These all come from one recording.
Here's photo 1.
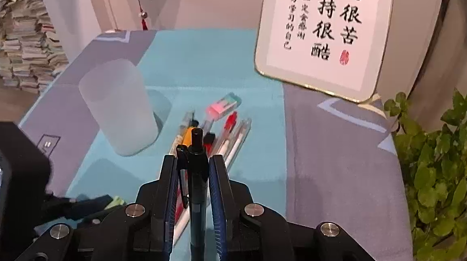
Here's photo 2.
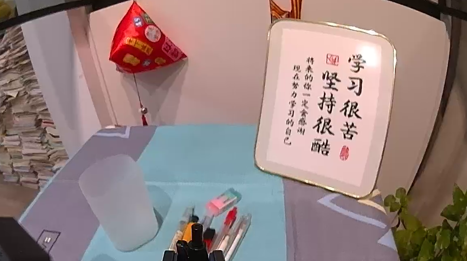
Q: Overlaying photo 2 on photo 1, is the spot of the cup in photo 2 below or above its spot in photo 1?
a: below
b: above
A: a
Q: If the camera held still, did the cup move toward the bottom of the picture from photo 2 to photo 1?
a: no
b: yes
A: a
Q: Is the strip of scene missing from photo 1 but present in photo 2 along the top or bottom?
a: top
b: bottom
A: a
